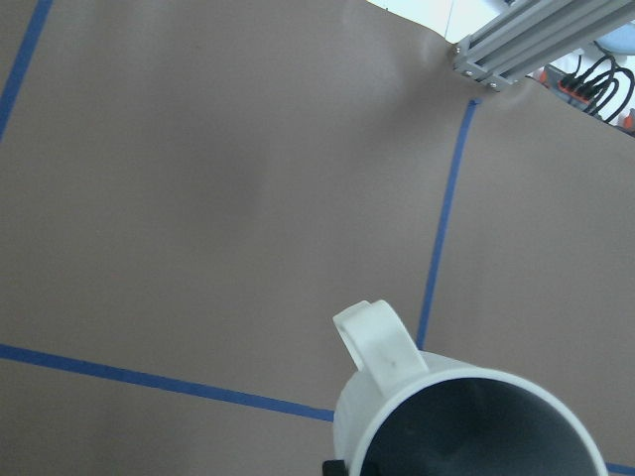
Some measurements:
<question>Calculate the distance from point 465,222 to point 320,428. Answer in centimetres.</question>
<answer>25.3 cm</answer>
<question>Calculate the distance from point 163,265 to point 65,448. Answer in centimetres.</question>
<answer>15.7 cm</answer>
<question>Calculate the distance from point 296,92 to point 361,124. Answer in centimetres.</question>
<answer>7.1 cm</answer>
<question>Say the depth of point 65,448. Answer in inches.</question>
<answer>Its depth is about 13.9 in.</answer>
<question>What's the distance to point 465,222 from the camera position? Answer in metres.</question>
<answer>It's about 0.486 m away.</answer>
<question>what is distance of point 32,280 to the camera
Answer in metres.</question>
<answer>0.353 m, roughly.</answer>
